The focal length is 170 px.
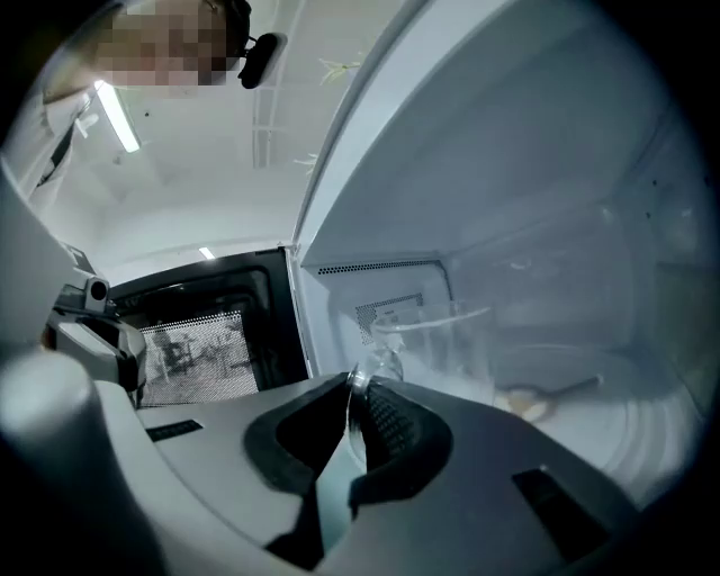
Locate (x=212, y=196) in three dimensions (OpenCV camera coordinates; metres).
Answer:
(-2.166, -1.342, 1.858)

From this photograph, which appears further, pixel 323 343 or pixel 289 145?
pixel 289 145

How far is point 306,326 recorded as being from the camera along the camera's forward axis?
0.18 m

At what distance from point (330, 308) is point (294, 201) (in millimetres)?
2777

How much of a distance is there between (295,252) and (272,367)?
0.14 metres

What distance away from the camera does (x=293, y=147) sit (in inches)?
78.34

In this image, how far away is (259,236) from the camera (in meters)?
2.25

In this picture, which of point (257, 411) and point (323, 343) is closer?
point (257, 411)

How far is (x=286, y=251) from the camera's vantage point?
0.611 ft

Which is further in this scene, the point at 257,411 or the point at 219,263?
the point at 219,263

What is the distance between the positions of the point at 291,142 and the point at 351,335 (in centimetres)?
287.7

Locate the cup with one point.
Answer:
(433,339)

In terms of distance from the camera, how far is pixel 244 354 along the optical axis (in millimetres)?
170

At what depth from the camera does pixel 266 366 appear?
0.17 metres

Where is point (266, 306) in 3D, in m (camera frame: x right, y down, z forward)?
(-0.104, 0.022, 0.176)

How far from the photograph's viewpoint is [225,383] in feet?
0.53

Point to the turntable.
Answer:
(596,395)

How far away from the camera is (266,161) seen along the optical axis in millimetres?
2009

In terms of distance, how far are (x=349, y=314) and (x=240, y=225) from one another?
107.71 inches
